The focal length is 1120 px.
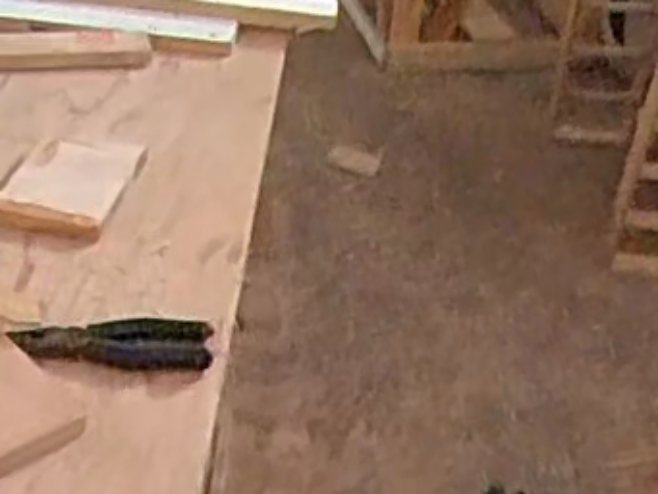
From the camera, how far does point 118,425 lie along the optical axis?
76.8cm

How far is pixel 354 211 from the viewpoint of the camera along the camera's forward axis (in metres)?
2.485

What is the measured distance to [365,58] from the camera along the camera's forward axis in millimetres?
2779

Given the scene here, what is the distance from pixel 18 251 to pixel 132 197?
13.1cm

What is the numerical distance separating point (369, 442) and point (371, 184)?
2.705ft

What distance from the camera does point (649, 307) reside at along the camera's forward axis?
2.166m

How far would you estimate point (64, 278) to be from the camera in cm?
88.5

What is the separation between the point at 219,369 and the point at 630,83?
220.7cm

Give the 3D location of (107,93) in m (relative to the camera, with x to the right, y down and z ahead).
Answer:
(-0.231, -0.160, 1.148)

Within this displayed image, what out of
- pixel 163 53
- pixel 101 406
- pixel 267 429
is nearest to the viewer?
pixel 101 406

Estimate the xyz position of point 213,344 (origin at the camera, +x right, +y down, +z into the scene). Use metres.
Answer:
(-0.086, 0.071, 0.829)

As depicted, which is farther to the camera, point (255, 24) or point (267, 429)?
point (267, 429)

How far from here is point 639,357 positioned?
207.5 centimetres

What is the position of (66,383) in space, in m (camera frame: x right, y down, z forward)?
(-0.184, 0.094, 0.786)

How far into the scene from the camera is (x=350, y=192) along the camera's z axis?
251.7 centimetres

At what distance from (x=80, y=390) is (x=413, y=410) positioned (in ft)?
4.002

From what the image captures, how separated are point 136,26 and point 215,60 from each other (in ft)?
0.335

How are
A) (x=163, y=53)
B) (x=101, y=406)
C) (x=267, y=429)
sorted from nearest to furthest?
1. (x=101, y=406)
2. (x=163, y=53)
3. (x=267, y=429)

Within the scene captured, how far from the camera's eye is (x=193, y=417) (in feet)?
2.587

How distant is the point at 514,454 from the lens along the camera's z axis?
1863mm

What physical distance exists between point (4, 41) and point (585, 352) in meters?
1.290

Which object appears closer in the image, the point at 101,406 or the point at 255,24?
the point at 101,406

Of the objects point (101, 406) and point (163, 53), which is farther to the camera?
point (163, 53)
